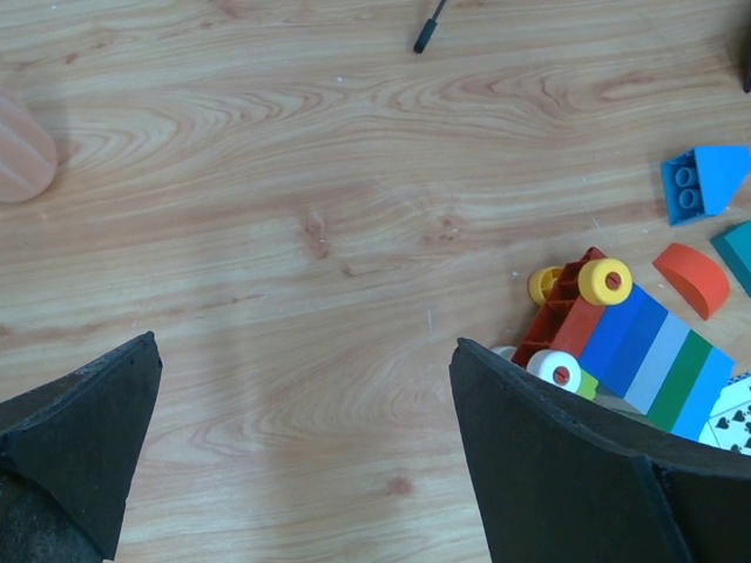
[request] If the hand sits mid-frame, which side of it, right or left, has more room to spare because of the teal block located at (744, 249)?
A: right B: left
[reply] B: left
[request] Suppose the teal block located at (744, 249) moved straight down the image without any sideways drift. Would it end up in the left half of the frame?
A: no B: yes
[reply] A: no
